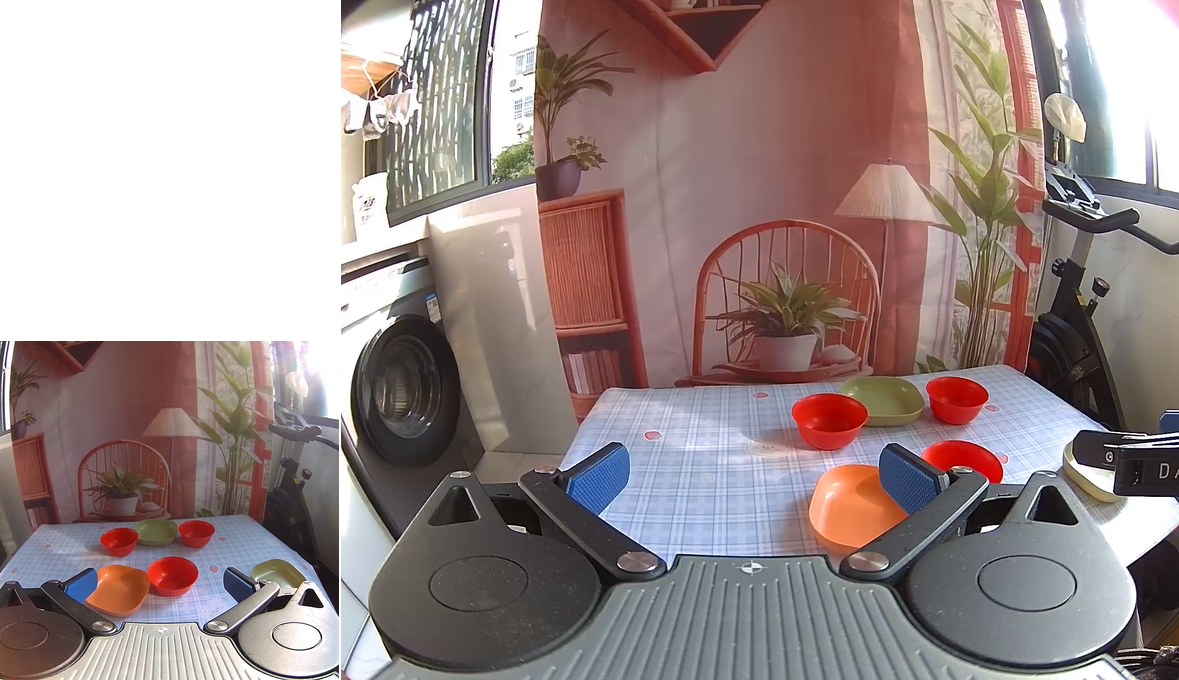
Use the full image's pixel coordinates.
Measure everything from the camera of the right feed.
### Give me the range from the camera to point (652, 366). Use inches.
33.6 in

### What distance is the orange plate located at (852, 504) from the camera at? Use inches.
17.8 in

### How long would a straight line from the orange plate located at (852, 504) to point (753, 104) be? Use inches.
28.2 in

### If you stretched a string from point (621, 355) straight to point (652, 366), how long would it be? Use inches.
3.0 in

### i need the depth for point (938, 598)
Use inches.
1.8 in

### Checking: how far is point (742, 542) from point (480, 306)? Use inches.
48.5 in

### is point (753, 104) closer than 10 in to the camera
Answer yes or no.
no

### Guess how far point (824, 187) is from the lens. Use inches.
28.7 in

